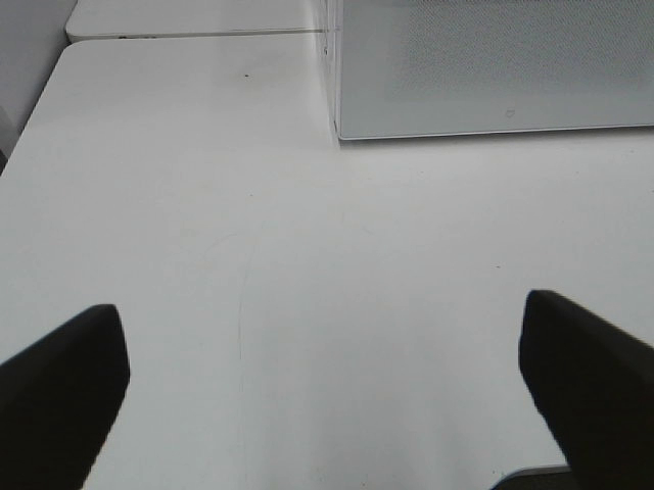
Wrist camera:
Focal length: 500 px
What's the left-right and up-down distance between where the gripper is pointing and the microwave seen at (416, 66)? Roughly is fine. Right 9 cm, up 4 cm
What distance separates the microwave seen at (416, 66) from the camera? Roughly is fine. Around 47 cm
